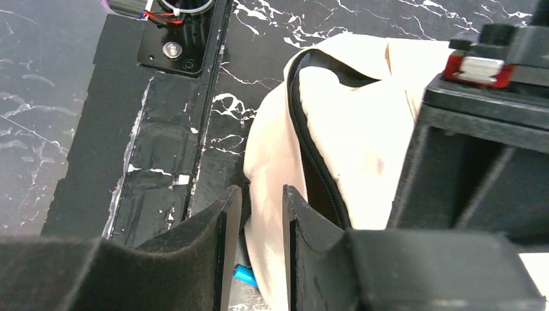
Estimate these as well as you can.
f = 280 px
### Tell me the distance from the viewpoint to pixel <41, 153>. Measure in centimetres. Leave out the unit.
26.5

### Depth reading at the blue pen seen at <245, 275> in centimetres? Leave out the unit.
27.2

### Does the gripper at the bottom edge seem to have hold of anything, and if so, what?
Possibly the edge of the fabric

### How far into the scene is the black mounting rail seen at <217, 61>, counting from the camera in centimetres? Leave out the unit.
32.5

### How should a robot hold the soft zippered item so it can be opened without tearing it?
Grip the fabric edge gently, clear of the zipper

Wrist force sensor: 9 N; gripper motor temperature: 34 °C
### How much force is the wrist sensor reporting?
The wrist force sensor is reporting 9 N.

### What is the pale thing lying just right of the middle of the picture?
A beige fabric pouch with a black zipper

